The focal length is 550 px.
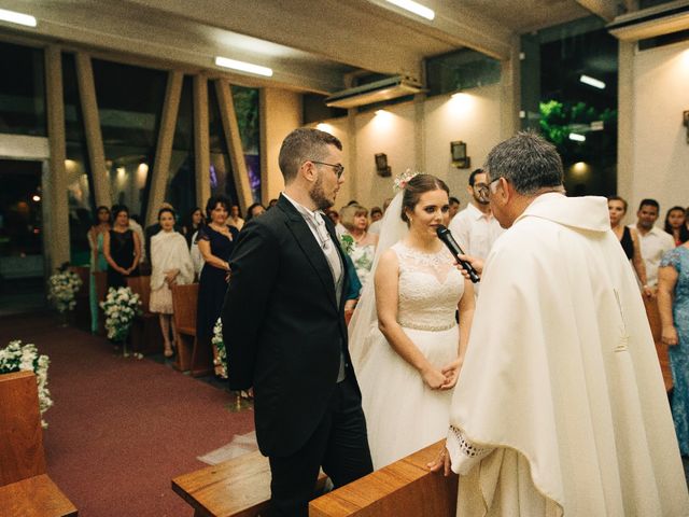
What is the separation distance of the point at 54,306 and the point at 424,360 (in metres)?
9.69

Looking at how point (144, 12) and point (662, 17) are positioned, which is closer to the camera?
point (662, 17)

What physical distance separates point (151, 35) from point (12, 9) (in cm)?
210

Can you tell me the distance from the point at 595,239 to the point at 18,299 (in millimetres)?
10909

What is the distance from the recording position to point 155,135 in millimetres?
11445

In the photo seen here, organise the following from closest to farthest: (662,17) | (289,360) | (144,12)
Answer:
1. (289,360)
2. (662,17)
3. (144,12)

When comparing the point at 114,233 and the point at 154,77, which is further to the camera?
the point at 154,77

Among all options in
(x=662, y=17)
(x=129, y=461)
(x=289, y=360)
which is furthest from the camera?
(x=662, y=17)

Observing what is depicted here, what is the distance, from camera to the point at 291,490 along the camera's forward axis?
6.19 feet

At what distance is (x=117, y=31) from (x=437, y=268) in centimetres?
804

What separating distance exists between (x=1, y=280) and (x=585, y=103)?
1055 cm

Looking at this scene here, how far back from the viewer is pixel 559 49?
9.35m

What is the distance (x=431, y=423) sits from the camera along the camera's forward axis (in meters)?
2.41

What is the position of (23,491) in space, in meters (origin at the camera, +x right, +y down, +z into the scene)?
(-1.40, 1.01, 2.41)

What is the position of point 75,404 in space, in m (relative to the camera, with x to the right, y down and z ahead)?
(-2.38, 1.29, 4.90)

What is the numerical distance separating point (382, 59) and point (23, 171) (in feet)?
22.4

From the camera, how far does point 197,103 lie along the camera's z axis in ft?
38.4

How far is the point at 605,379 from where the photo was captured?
1435 millimetres

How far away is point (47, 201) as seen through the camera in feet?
33.3

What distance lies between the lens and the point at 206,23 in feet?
24.5

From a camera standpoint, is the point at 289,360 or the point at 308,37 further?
the point at 308,37

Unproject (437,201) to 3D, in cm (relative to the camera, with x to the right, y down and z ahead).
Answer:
(44, -27, 260)

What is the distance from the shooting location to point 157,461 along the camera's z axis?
3.69 metres
